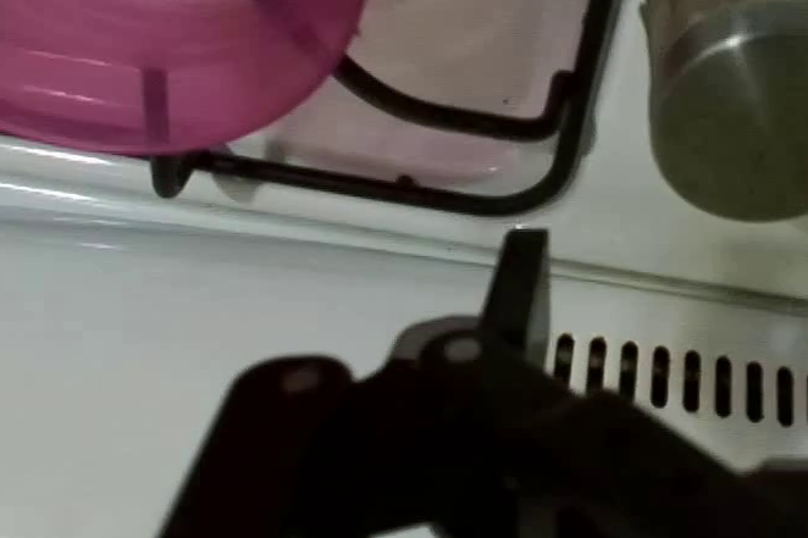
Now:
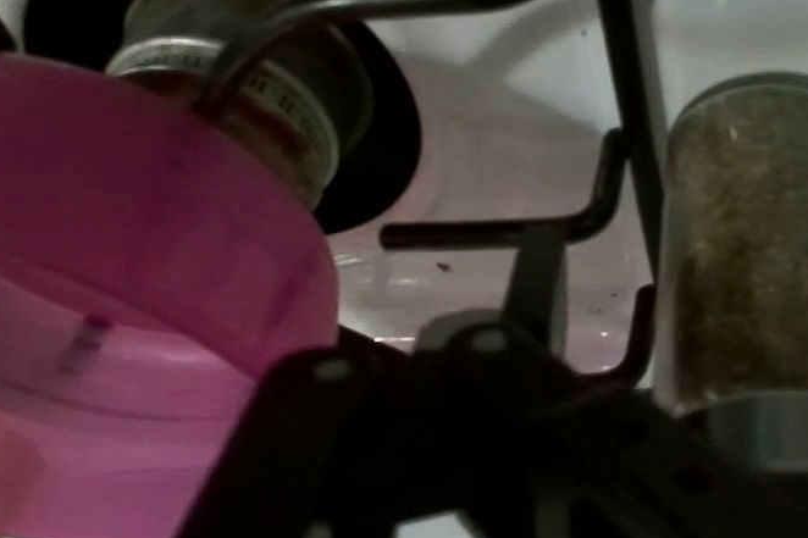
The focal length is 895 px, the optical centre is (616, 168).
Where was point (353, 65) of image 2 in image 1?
out of view
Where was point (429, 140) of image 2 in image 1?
out of view
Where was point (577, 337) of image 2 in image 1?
[453, 142]
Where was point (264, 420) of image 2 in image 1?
on the gripper
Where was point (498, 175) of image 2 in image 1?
out of view
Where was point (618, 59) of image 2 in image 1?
out of view
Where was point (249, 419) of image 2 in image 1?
on the gripper
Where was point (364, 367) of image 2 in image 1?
on the gripper
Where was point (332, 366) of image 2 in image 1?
on the gripper
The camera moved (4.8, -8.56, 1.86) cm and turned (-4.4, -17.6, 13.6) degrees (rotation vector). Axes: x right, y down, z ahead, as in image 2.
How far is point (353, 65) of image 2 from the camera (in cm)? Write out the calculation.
Same point in image 1: out of view, so can't triangulate
Depth by eye ≈ 22.9 cm
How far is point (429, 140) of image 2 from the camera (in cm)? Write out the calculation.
Same point in image 1: out of view, so can't triangulate
Depth by eye ≈ 23.9 cm
